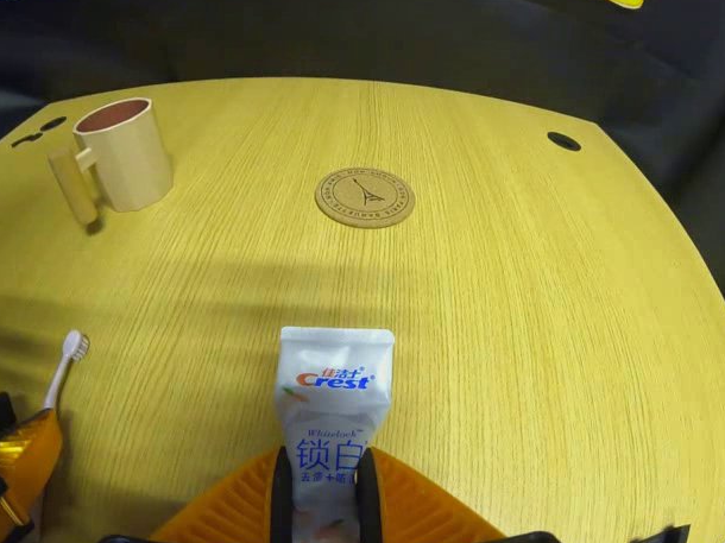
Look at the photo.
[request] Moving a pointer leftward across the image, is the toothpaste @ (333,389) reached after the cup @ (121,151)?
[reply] no
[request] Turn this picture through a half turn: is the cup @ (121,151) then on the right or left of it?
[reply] right
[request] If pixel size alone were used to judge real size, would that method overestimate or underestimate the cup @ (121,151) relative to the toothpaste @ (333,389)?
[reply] underestimate
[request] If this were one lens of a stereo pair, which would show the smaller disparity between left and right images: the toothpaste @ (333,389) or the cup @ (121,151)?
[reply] the cup
